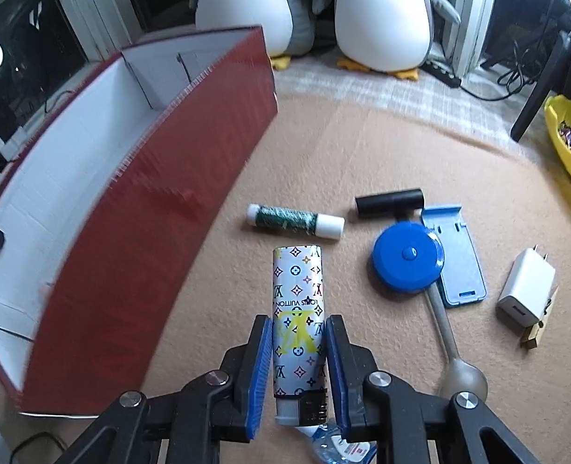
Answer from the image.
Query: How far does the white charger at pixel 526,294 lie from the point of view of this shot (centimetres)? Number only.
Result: 14.2
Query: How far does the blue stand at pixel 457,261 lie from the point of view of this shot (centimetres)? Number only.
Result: 18.0
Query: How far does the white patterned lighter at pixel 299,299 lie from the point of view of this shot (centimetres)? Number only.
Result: 11.1
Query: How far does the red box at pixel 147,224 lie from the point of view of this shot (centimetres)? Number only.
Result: 15.1
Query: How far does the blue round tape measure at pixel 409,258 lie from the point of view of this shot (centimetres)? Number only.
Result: 17.5
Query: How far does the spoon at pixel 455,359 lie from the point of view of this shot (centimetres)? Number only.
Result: 14.8
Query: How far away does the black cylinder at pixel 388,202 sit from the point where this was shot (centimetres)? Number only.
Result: 20.0
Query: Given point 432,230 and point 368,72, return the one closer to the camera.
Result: point 432,230
